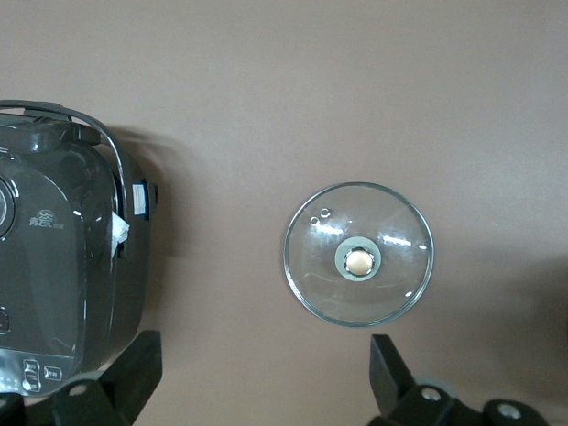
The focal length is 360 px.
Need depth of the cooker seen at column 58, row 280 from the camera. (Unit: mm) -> 424 mm.
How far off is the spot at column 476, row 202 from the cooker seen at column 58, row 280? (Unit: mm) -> 601 mm.
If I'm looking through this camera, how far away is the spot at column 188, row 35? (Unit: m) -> 0.589 m.
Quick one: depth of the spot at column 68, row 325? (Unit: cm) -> 43.3 cm.
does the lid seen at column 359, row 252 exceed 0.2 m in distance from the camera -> Yes.
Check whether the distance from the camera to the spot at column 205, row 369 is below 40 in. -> Yes.
